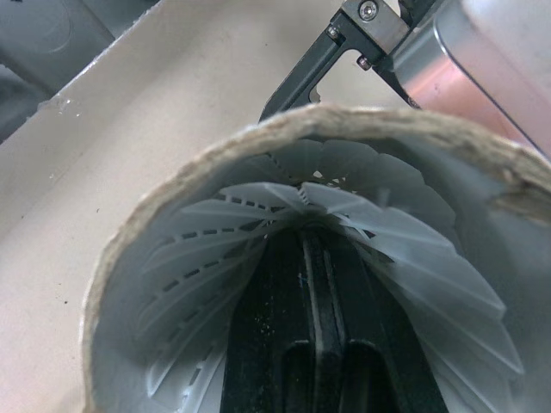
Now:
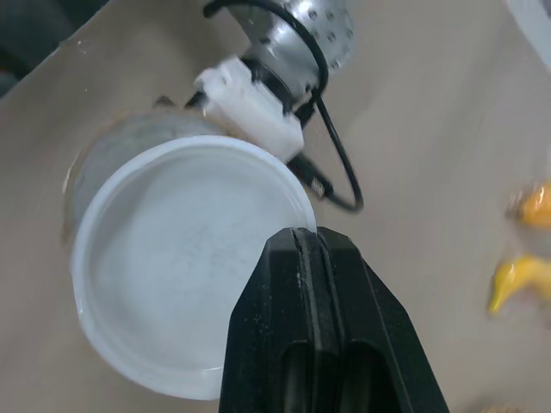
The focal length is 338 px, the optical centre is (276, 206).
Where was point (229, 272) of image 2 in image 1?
out of view
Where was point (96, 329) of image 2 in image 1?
moved
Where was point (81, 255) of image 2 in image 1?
moved
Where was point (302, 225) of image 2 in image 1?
moved
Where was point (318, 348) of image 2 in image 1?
on the gripper
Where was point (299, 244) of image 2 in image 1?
on the gripper
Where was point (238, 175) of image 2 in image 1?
out of view
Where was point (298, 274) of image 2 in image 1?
on the gripper
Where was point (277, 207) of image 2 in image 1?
out of view
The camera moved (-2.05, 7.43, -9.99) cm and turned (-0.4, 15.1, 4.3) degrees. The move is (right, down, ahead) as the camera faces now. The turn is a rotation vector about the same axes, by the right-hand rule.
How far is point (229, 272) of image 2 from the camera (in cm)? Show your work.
In image 1: out of view, so can't triangulate
Depth by eye ~ 10.9 cm
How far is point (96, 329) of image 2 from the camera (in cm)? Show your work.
In image 1: it moved, so can't triangulate
Depth by eye ~ 8.8 cm
